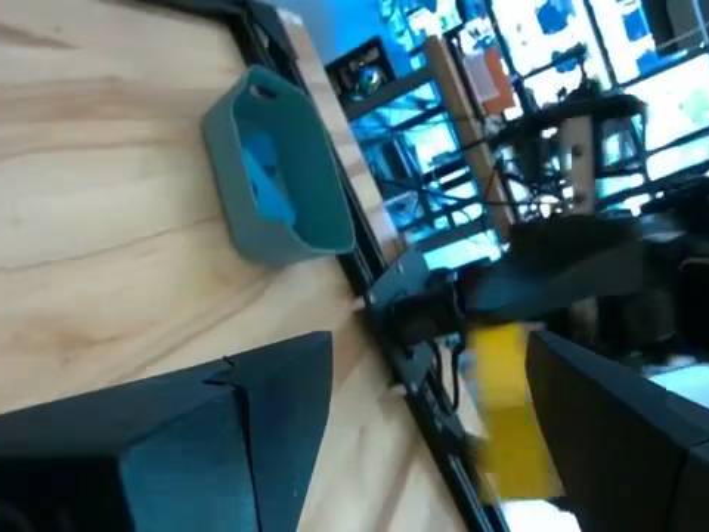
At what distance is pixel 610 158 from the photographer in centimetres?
19.6

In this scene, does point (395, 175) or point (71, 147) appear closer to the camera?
point (71, 147)

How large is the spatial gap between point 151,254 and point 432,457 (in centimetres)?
39.4

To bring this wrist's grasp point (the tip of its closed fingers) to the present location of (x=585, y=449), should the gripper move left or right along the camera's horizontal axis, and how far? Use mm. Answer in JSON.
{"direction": "right", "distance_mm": 22}

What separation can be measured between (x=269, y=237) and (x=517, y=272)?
0.722 feet

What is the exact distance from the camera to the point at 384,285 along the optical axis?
535 mm

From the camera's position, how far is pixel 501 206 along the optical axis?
1666 mm

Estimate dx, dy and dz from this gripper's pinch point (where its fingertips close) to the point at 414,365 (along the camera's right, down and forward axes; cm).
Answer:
(5.0, 9.2, 42.4)

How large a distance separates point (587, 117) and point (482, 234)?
5.236ft

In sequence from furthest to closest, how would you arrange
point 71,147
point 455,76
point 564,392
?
point 455,76, point 71,147, point 564,392

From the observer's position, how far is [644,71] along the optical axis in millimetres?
3790

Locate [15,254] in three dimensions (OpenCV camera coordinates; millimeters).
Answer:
(-165, -5, 244)

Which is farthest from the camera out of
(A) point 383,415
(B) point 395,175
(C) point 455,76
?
(B) point 395,175

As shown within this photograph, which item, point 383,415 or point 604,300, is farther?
point 383,415

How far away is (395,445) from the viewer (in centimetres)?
48.6

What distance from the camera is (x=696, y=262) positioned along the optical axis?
0.634ft

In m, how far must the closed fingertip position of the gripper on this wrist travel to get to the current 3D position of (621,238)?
0.113

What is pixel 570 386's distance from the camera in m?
0.082

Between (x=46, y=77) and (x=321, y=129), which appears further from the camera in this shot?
(x=321, y=129)

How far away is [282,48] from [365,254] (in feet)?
0.787

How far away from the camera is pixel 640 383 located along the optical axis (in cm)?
7.4

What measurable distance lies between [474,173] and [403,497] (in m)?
1.375

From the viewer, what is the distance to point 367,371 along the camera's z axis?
48.9cm

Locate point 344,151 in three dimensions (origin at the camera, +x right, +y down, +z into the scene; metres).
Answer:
(-0.011, -0.149, 0.627)

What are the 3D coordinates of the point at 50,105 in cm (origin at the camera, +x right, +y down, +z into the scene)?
(-17.5, -9.3, 28.8)

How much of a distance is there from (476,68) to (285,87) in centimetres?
170.1

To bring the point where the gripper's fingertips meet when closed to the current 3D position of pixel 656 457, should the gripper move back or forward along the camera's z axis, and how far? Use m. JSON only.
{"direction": "back", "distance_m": 0.048}
